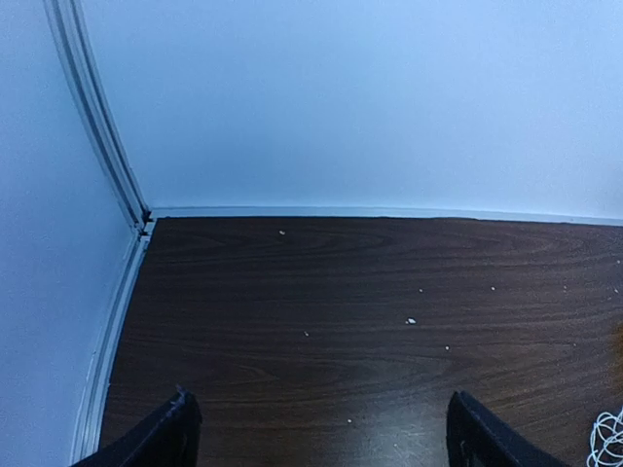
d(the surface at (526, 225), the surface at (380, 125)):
324mm
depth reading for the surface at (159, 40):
300mm
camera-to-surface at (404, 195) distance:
503mm
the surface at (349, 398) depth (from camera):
319mm
